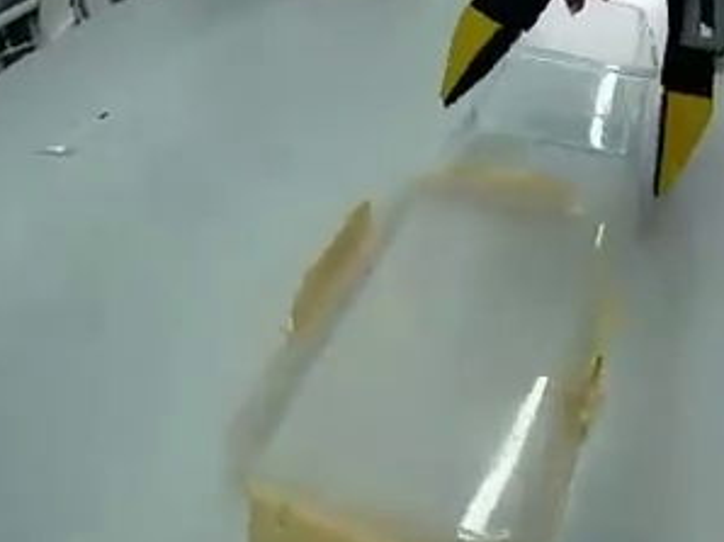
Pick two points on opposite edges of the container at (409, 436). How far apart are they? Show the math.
Real span ≈ 12.8 cm
Edge pixels: (301, 283), (600, 377)
Apparent span = √((600 − 301)² + (377 − 283)²) = 313 px
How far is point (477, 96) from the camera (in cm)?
32.6
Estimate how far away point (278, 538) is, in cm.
15.0
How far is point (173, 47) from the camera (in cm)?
45.5
